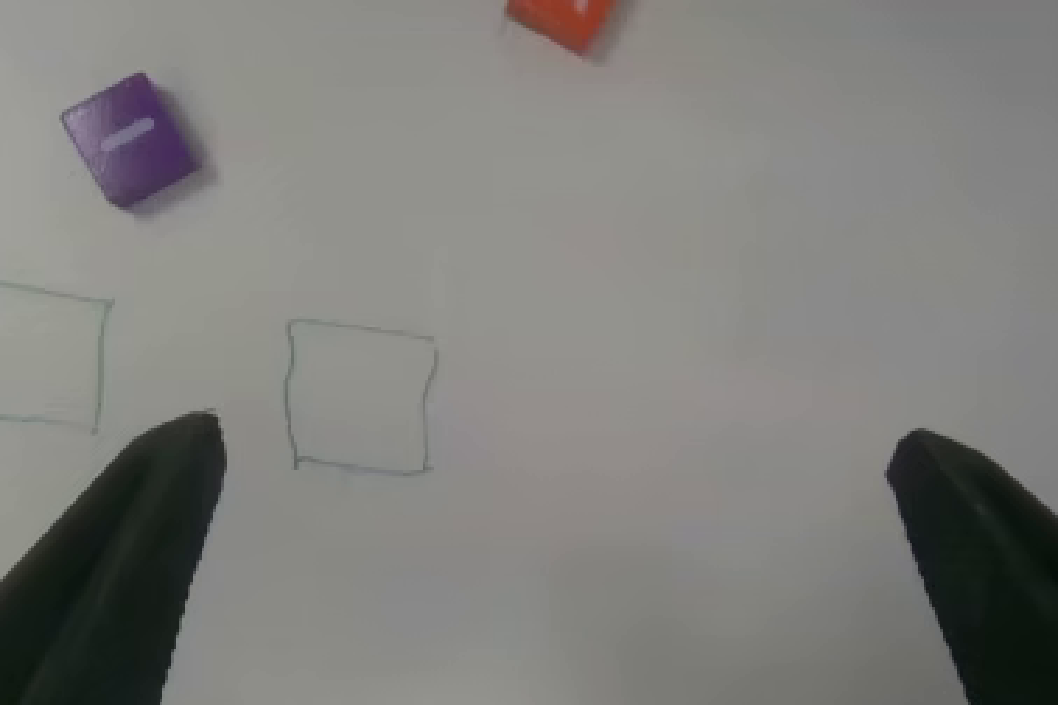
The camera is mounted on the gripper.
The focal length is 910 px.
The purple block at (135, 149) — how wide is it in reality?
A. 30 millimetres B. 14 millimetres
A.
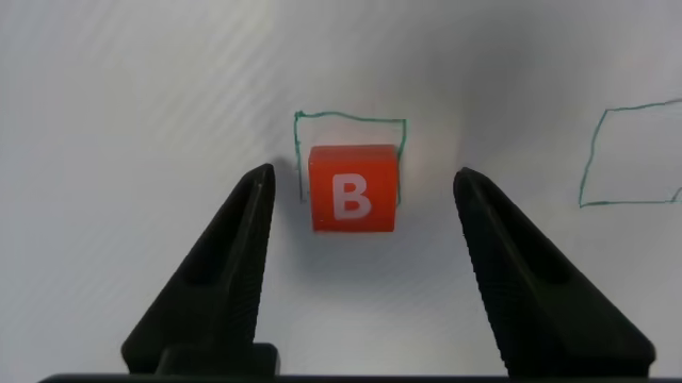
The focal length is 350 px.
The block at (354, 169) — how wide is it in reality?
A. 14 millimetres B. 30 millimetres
B.
